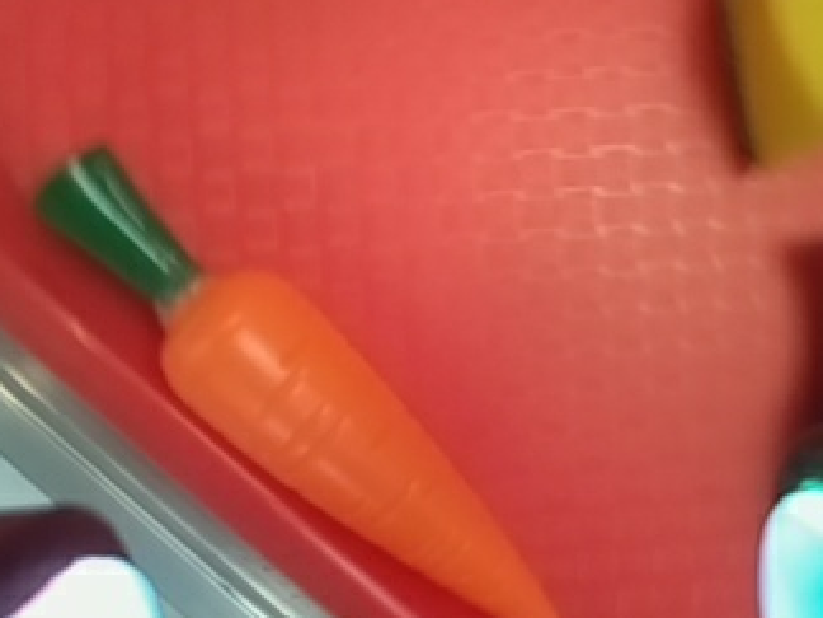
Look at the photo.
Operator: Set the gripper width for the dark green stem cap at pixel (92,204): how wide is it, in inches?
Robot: 0.5 in
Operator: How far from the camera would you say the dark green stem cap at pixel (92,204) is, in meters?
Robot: 0.139 m
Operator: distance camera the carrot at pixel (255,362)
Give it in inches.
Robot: 5.5 in
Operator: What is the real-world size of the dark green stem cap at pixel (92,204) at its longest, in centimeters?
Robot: 2.8 cm
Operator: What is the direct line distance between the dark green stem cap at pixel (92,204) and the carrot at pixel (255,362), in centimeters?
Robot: 3.8 cm
